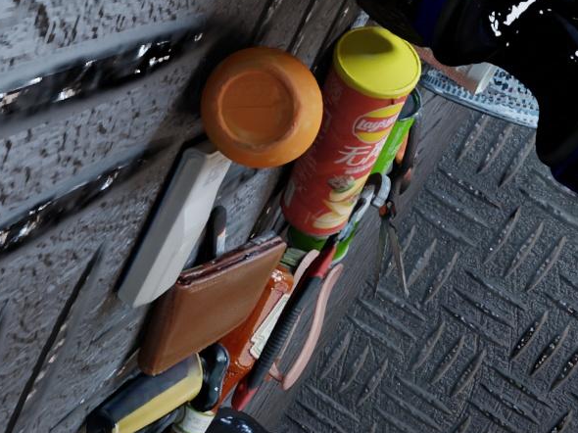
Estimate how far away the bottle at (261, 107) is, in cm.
54.0
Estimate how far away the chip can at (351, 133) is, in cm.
78.3
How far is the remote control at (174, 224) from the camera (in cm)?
56.2
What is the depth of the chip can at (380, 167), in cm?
93.6
